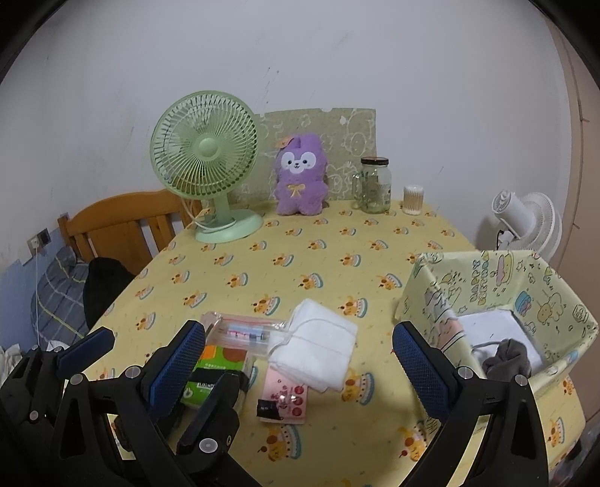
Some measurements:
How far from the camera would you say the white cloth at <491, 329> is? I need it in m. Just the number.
0.197
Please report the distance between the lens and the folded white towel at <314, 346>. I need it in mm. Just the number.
197
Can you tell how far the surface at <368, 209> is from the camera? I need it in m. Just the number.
0.559
